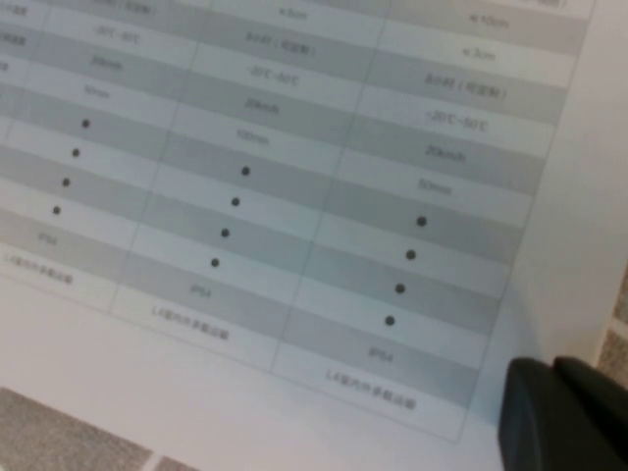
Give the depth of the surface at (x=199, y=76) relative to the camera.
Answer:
about 14 cm
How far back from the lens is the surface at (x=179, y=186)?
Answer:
about 14 cm
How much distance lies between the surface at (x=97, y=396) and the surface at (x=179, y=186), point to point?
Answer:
about 5 cm
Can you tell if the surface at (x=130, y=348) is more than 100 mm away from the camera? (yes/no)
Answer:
yes
